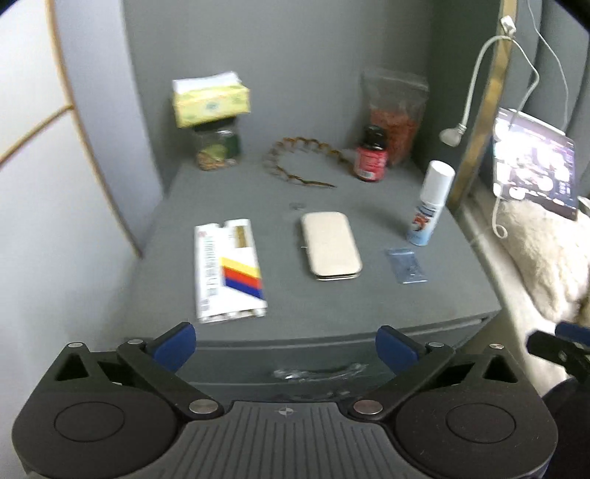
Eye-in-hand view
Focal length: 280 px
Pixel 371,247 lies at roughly 0.387 m from the camera.
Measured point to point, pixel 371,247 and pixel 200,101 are 0.392 m apart.
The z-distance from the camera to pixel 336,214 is 0.418 m.
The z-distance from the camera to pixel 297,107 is 0.542 m.
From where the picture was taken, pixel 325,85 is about 0.504 m away.
